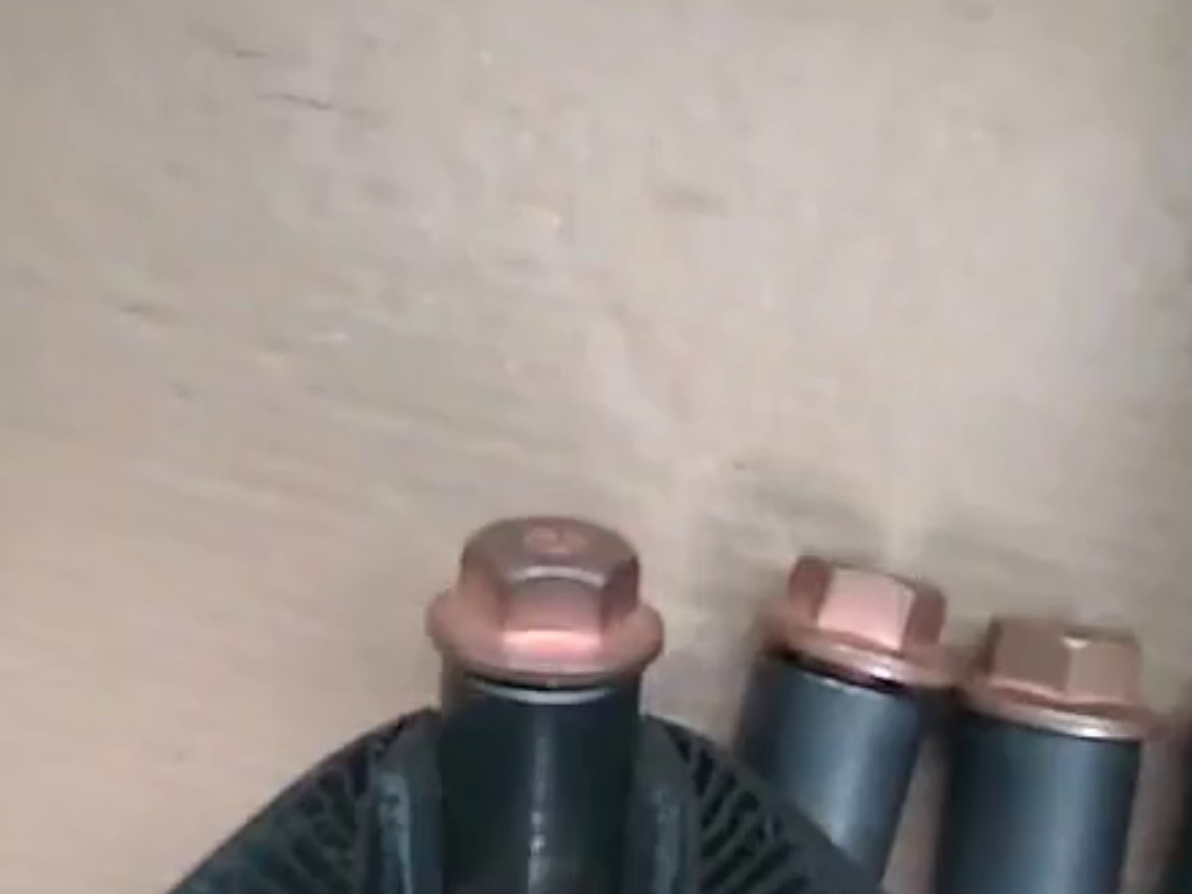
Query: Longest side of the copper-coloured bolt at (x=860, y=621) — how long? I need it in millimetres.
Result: 18 mm
